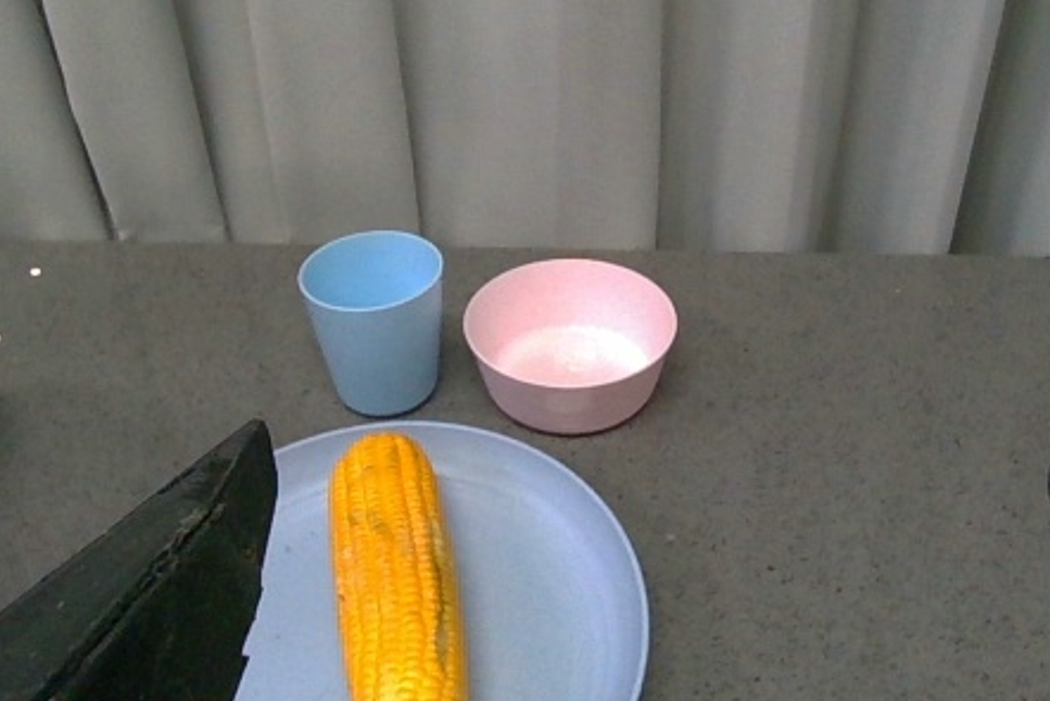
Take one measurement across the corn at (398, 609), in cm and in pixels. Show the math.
Real size ≈ 4.6 cm
Edge pixels: (341, 616), (459, 602)
Size in the image = √((459 − 341)² + (616 − 602)²) = 119 px
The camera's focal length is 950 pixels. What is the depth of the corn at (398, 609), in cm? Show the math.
Depth = focal length × real size ÷ size in the image = 950 × 4.6 ÷ 119 = 36.7 cm
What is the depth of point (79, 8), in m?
0.578
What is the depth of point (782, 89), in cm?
62.3
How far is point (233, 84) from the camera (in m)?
0.641
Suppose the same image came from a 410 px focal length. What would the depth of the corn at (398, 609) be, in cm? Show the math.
Depth = focal length × real size ÷ size in the image = 410 × 4.6 ÷ 119 = 15.8 cm
